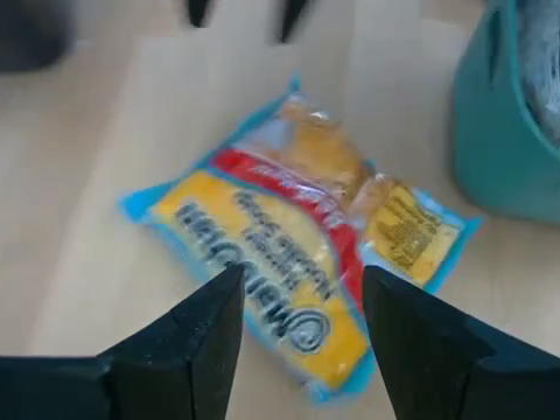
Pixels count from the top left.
Operator: Which way and how far, on each of its three axes, should the hand travel to reach the teal tray at x=504, y=152? No need to be exact.
Robot: right 10 centimetres, then up 2 centimetres, then forward 8 centimetres
Operator: Would a 10 centimetres advance of the TCP along its approach vector fall short of the yellow packet at x=299, y=251? Reply YES or NO.
Robot: NO
